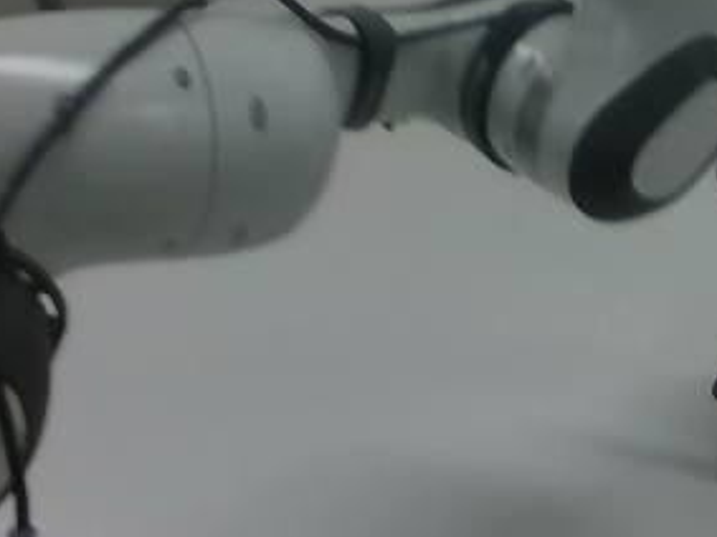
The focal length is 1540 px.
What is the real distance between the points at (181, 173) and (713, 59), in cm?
29.3
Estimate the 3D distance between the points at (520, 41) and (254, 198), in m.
0.226
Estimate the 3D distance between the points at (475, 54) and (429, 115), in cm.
4.6
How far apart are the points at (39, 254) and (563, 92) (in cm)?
29.0
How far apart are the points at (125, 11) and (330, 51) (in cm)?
14.7
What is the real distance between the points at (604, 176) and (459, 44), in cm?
12.0
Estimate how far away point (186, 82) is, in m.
0.619
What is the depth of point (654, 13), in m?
0.762
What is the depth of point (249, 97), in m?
0.628
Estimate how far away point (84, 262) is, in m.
0.623
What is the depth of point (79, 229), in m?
0.605
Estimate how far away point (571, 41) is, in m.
0.780
